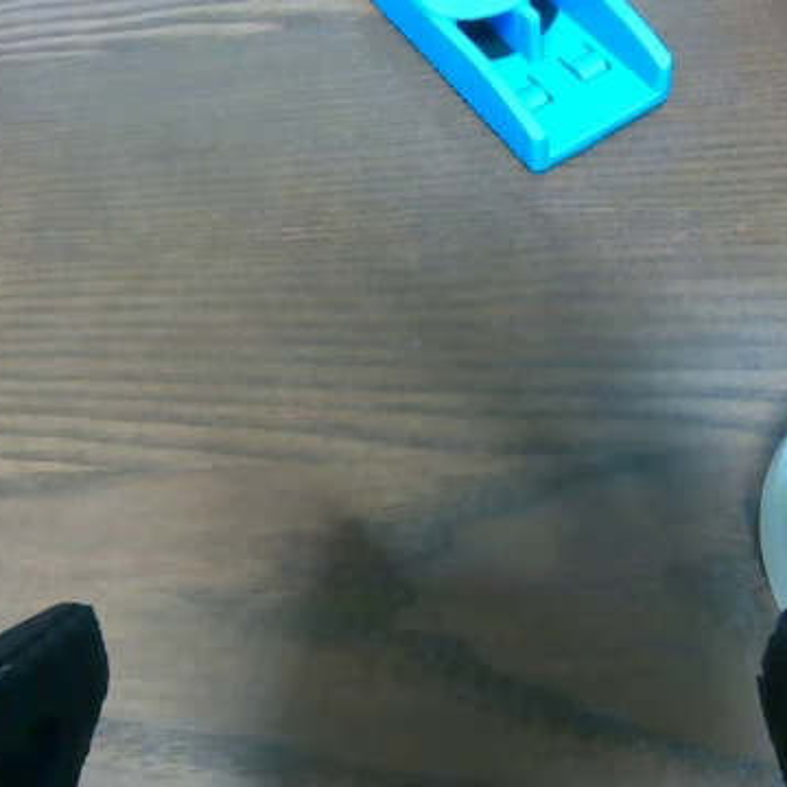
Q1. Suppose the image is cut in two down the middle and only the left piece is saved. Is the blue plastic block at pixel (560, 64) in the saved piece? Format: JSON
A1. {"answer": "no"}

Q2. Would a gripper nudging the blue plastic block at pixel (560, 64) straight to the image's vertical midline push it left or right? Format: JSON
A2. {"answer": "left"}

